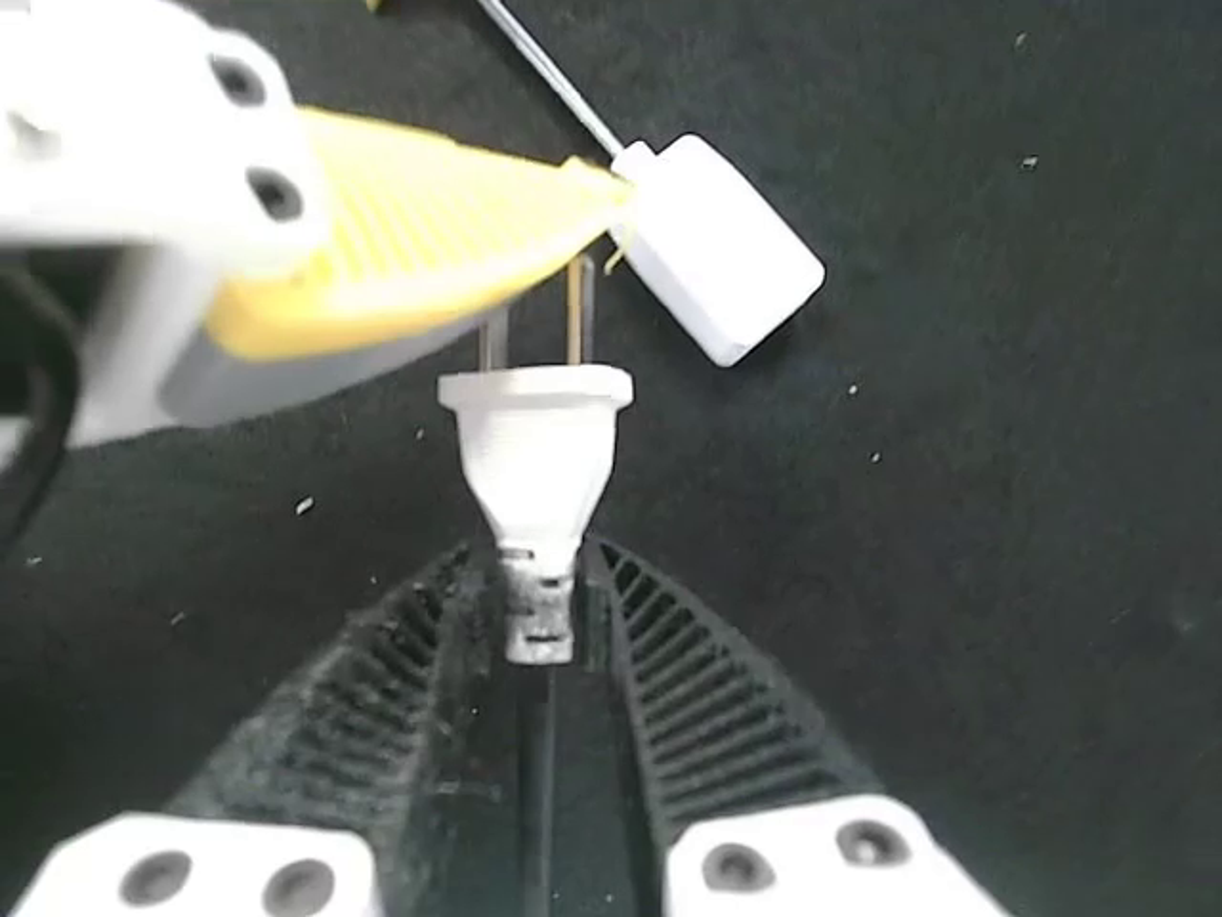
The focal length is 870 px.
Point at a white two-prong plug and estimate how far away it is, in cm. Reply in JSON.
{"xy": [537, 446], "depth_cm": 11.7}
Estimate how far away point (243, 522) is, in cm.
19.8
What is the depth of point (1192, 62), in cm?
26.1
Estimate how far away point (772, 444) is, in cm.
22.1
